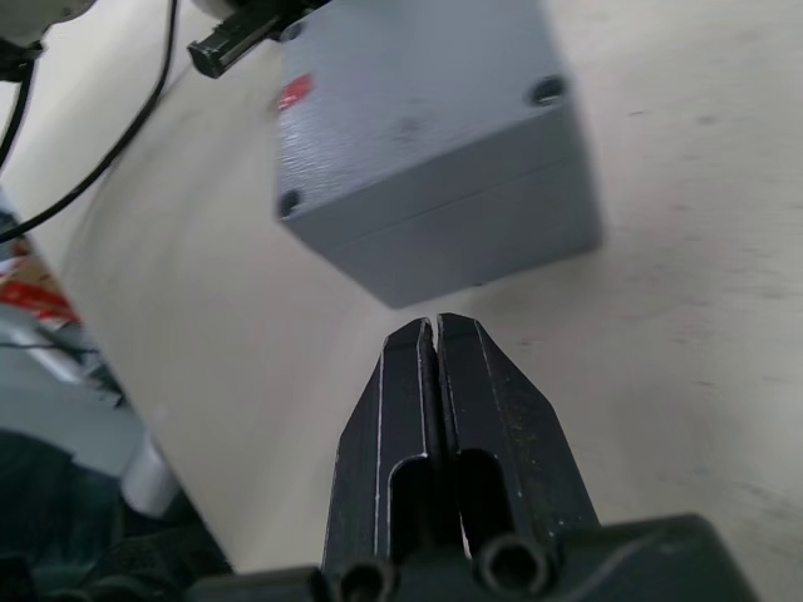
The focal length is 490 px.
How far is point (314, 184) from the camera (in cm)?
10.5
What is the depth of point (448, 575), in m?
0.05
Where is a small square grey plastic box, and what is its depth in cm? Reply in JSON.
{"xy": [436, 176], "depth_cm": 10.0}
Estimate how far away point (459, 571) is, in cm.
5.1
